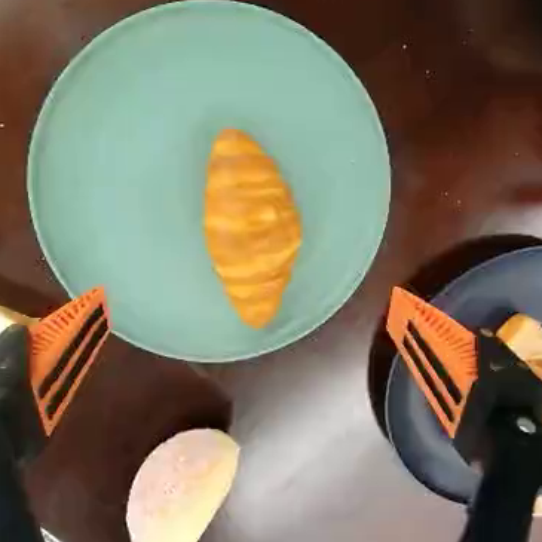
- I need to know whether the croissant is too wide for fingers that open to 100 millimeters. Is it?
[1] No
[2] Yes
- [1]
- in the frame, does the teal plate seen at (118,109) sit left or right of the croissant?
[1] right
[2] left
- [2]
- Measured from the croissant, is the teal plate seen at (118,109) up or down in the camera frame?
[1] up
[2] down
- [1]
